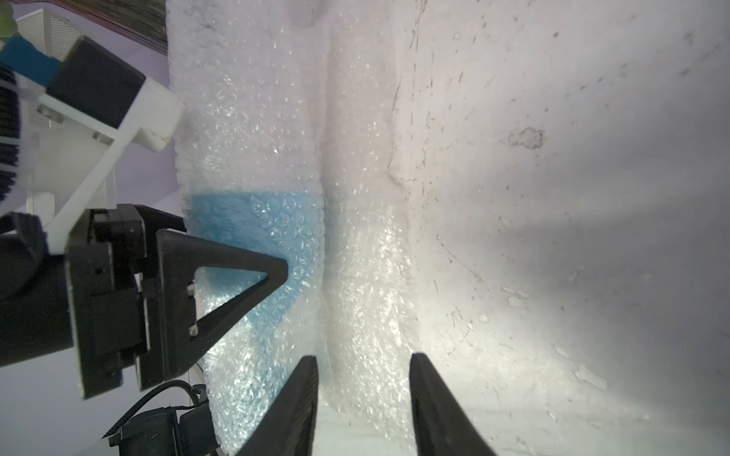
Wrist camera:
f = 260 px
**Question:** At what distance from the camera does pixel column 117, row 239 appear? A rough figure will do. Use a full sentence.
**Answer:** Pixel column 117, row 239 lies at roughly 13cm from the camera.

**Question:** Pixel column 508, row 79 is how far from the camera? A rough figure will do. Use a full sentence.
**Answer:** The photo places pixel column 508, row 79 at a depth of 12cm.

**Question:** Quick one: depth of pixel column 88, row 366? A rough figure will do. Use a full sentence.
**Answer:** Seen from the camera, pixel column 88, row 366 lies at a depth of 11cm.

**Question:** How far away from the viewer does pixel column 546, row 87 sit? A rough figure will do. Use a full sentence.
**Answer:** Looking through the camera, pixel column 546, row 87 is about 11cm away.

